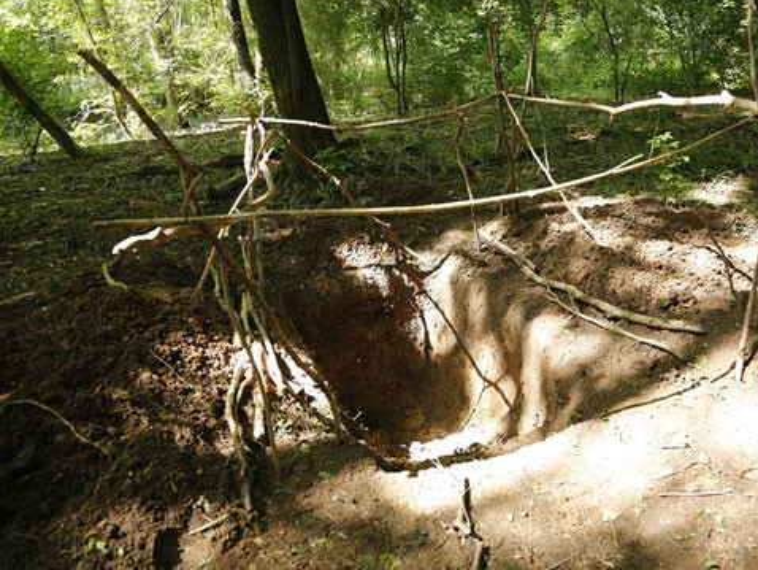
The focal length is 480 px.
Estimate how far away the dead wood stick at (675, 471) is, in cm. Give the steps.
Endpoints: (657, 480), (700, 462)
Physical size ≈ 21.7 cm
Size in the image = √((700 − 657)² + (480 − 462)²) = 47 px
Depth = focal length × physical size ÷ size in the image = 480 × 21.7 ÷ 47 = 221.6 cm
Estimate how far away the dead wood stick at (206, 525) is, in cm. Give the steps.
Endpoints: (187, 535), (230, 514)
Physical size ≈ 21.9 cm
Size in the image = √((230 − 187)² + (535 − 514)²) = 48 px
Depth = focal length × physical size ÷ size in the image = 480 × 21.9 ÷ 48 = 219.0 cm
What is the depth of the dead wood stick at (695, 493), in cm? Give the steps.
Endpoints: (658, 495), (731, 492)
Physical size ≈ 32.4 cm
Size in the image = √((731 − 658)² + (495 − 492)²) = 73 px
Depth = focal length × physical size ÷ size in the image = 480 × 32.4 ÷ 73 = 213.0 cm
